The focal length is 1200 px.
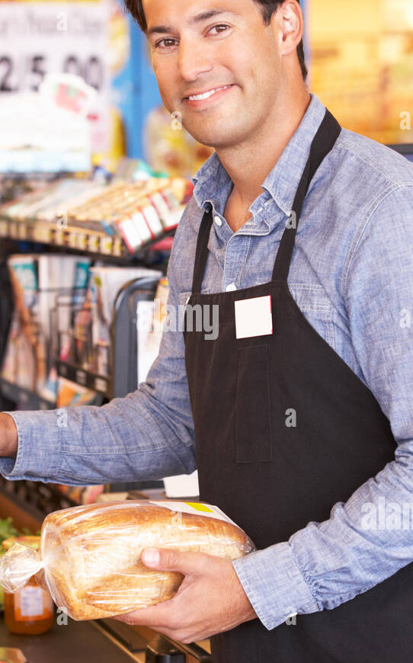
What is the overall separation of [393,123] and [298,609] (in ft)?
22.9

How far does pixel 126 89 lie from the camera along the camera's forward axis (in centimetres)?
627

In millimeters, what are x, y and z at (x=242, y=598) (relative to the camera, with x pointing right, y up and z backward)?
(49, -365, -1639)

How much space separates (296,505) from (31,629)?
101 centimetres

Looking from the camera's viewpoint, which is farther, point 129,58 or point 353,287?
point 129,58

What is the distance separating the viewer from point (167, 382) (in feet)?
7.46

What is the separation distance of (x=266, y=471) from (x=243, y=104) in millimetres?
566

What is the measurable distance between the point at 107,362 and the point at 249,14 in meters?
1.38

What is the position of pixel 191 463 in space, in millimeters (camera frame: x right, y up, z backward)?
(-29, -257, -2331)

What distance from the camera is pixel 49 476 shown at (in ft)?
7.13

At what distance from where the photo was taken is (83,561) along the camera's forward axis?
167cm

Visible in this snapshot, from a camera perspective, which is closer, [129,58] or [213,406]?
[213,406]

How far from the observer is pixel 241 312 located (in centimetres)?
184

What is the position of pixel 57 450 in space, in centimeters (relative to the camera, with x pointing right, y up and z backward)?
(-27, -21, -215)

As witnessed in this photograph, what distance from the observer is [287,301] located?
1775 millimetres

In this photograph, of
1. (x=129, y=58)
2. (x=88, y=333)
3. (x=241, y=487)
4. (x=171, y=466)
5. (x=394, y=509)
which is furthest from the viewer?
(x=129, y=58)

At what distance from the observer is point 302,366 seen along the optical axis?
5.78ft

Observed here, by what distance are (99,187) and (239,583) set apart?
2.81m

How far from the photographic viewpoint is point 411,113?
25.5 ft

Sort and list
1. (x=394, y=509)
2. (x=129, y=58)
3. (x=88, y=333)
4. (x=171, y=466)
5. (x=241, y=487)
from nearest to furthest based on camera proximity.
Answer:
(x=394, y=509) < (x=241, y=487) < (x=171, y=466) < (x=88, y=333) < (x=129, y=58)

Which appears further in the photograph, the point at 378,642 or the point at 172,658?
the point at 172,658

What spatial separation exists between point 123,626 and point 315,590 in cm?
99

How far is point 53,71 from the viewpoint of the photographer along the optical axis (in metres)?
6.19
